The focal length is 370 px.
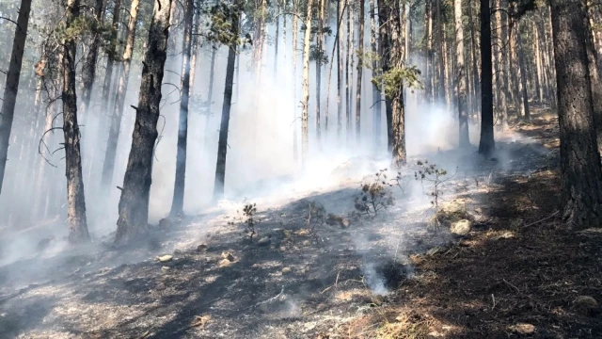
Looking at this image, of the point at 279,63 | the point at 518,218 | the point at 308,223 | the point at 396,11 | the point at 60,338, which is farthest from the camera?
the point at 279,63

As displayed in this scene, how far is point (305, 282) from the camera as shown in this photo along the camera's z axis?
5266 mm

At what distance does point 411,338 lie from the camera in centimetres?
316

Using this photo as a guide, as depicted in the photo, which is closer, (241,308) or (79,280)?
(241,308)

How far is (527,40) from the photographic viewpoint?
32562 millimetres

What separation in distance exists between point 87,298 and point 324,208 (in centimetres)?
606

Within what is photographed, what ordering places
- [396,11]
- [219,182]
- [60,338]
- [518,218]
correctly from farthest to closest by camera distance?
[219,182]
[396,11]
[518,218]
[60,338]

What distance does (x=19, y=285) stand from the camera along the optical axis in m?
6.75

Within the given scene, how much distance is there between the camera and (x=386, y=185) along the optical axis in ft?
35.8

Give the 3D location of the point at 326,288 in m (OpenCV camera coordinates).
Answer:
(0.34, 1.57, 4.84)

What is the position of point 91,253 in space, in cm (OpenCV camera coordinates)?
(-477, 192, 837)

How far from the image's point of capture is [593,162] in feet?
16.9

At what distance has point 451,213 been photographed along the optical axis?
6.58 m

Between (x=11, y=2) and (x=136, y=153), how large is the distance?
1730 inches

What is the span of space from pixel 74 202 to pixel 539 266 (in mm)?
10321

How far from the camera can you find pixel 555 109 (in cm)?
2556

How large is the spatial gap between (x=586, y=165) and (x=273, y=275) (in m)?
4.81

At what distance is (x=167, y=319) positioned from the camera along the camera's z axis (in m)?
4.59

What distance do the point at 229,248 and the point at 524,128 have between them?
17.7 metres

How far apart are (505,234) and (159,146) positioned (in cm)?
3073

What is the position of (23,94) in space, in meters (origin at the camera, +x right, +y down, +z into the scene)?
(-30.95, -8.35, 41.00)

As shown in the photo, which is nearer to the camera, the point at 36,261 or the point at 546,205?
the point at 546,205

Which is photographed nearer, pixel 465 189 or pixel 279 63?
pixel 465 189
